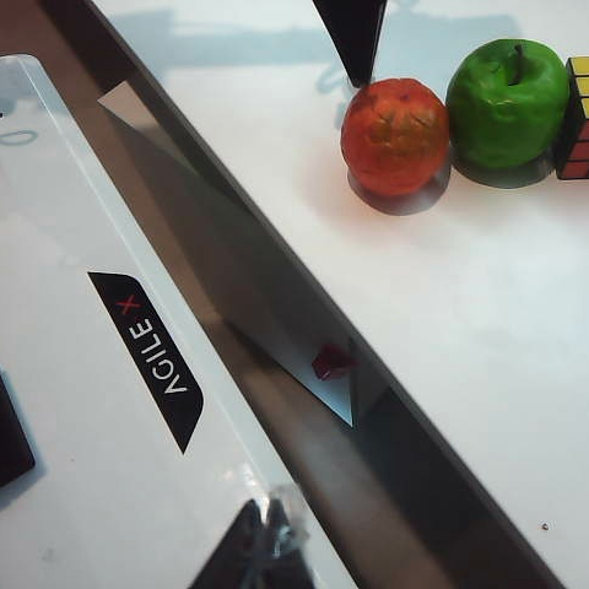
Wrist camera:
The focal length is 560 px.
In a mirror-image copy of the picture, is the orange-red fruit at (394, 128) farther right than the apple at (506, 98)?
Yes

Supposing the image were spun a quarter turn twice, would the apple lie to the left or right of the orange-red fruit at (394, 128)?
Left

